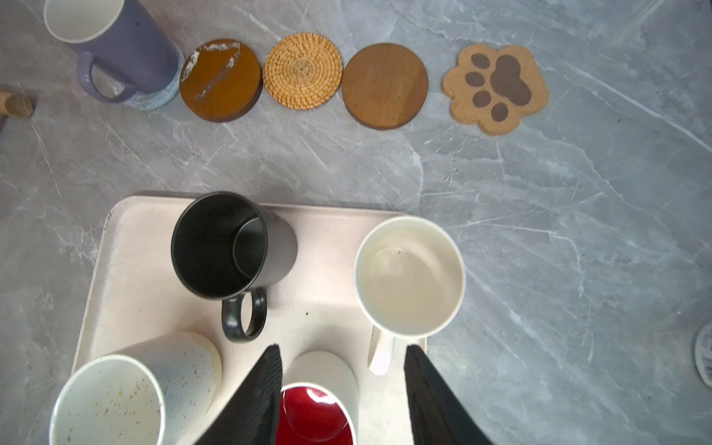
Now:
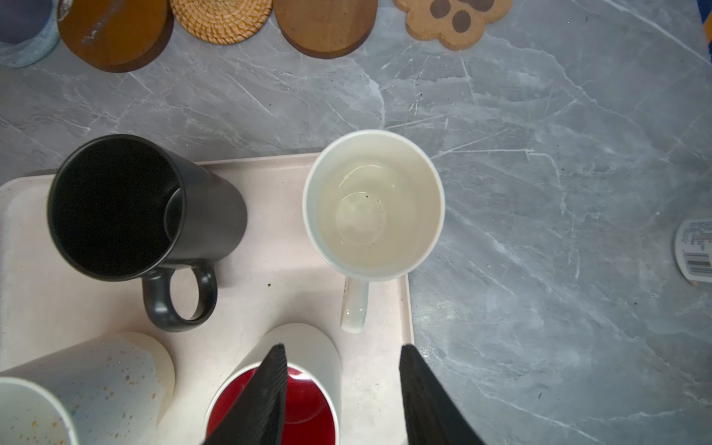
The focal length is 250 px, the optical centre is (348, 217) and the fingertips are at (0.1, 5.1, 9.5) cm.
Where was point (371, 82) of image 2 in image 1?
[414, 154]
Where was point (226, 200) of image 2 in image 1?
[287, 241]
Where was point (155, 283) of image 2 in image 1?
[231, 303]
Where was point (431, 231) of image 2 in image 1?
[452, 305]
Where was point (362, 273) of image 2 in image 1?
[392, 329]
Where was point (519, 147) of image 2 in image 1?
[543, 228]
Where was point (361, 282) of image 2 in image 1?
[389, 336]
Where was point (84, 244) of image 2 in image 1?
[189, 266]
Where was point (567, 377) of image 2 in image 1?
out of view
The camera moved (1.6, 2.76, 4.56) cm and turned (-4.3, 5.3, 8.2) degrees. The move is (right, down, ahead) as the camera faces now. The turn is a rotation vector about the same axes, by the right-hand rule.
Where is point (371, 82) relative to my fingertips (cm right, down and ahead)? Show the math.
Match in image 1: (414, 154)
Lens distortion: small, but non-square pixels can throw off triangulation
Depth by eye ≈ 26.4 cm
Right of the camera ≈ 2.4 cm
Down from the camera ≈ -13.3 cm
Offset = (right, down, depth) − fingertips = (2.4, -13.3, 26.4) − (0.1, 5.1, 9.5) = (2.3, -18.4, 16.9) cm
If I closed now, would that point be between the fingertips? no
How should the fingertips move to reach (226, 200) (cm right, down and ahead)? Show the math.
Match in image 1: (287, 241)
Lens distortion: small
Without the rotation = (287, 241) rotated by (4.3, -5.3, -8.2) degrees = (265, 233)
Shift in x = 265 − 226 = 39 px
Pixels from centre = 265 − 348 = -83 px
Depth = (focal length × move right − pixels from centre × move ahead) / shift = (250 × 1.6 − (-83) × 4.56) / 39 = (400 − (-378.48)) / 39 = 778.48 / 39 = 20.0 cm
Right of the camera = (x − centre x) × depth / focal length = (226 − 348) × 20.0 / 250 = -9.8 cm
Down from the camera = (y − centre y) × depth / focal length = (200 − 217) × 20.0 / 250 = -1.4 cm
Offset = (right, down, depth) − fingertips = (-9.8, -1.4, 20.0) − (0.1, 5.1, 9.5) = (-9.9, -6.5, 10.5) cm
If I closed now, would that point be between the fingertips? no
